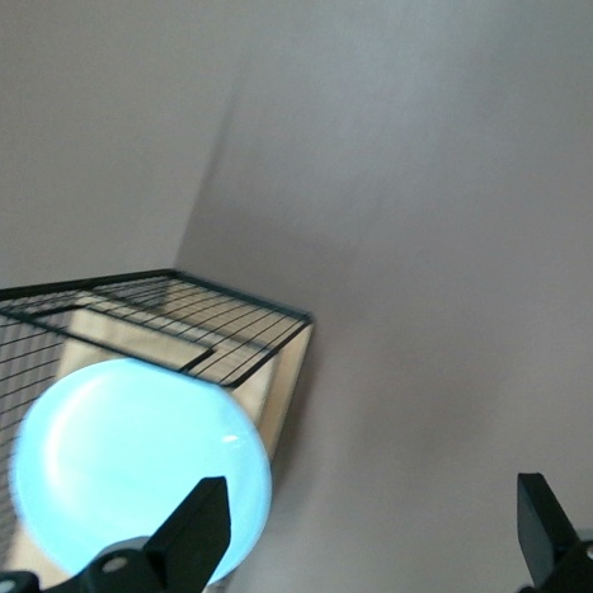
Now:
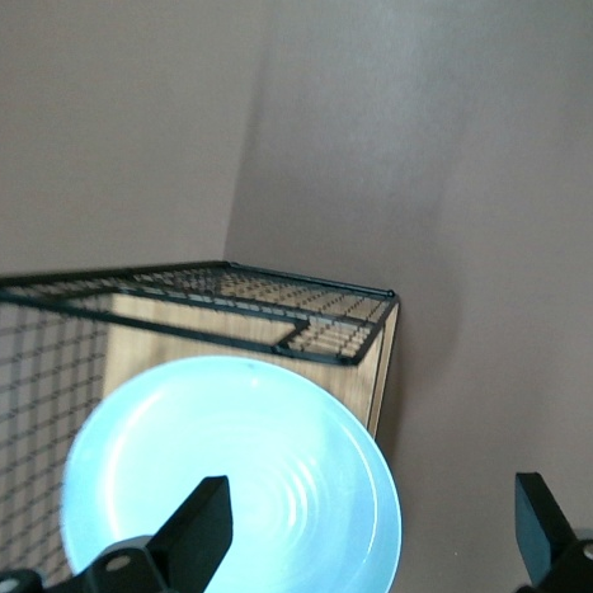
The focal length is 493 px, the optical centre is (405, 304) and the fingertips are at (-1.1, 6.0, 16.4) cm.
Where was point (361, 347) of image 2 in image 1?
[243, 375]
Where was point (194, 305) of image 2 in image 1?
[137, 324]
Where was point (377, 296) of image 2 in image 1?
[296, 316]
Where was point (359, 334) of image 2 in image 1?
[252, 361]
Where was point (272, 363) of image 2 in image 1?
[180, 378]
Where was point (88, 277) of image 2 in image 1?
[57, 289]
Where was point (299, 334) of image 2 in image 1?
[204, 359]
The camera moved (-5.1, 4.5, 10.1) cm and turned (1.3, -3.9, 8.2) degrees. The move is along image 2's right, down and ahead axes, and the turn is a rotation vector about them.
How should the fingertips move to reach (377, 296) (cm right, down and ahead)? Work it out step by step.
Match in image 1: (296, 316)
Lens distortion: small
With the camera's turn undone = (296, 316) rotated by (-1.3, 3.9, -8.2) degrees = (334, 340)
Parallax in y = 340 - 296 = 44 px
Pixels from centre = 340 - 304 = 36 px
Depth = (focal length * move down - pixels from centre * move ahead) / parallax = (493 * 4.5 - 36 * 10.1) / 44 = (2218.5 - 363.6) / 44 = 1854.9 / 44 = 42.2 cm
Right of the camera = (x - centre x) * depth / focal length = (377 - 405) * 42.2 / 493 = -2.4 cm
Down from the camera = (y - centre y) * depth / focal length = (296 - 304) * 42.2 / 493 = -0.7 cm
From the fingertips = (right, down, depth) - fingertips = (-2.4, -0.7, 42.2) - (-1.1, 6.0, 16.4) = (-1.3, -6.7, 25.8) cm
Between the fingers? no
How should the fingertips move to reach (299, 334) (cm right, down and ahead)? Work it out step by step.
Match in image 1: (204, 359)
Lens distortion: small
With the camera's turn undone = (204, 359) rotated by (-1.3, 3.9, -8.2) degrees = (252, 394)
Parallax in y = 394 - 334 = 60 px
Pixels from centre = 394 - 304 = 90 px
Depth = (focal length * move down - pixels from centre * move ahead) / parallax = (493 * 4.5 - 90 * 10.1) / 60 = (2218.5 - 909) / 60 = 1309.5 / 60 = 21.8 cm
Right of the camera = (x - centre x) * depth / focal length = (299 - 405) * 21.8 / 493 = -4.7 cm
Down from the camera = (y - centre y) * depth / focal length = (334 - 304) * 21.8 / 493 = 1.3 cm
From the fingertips = (right, down, depth) - fingertips = (-4.7, 1.3, 21.8) - (-1.1, 6.0, 16.4) = (-3.6, -4.7, 5.4) cm
Between the fingers? no
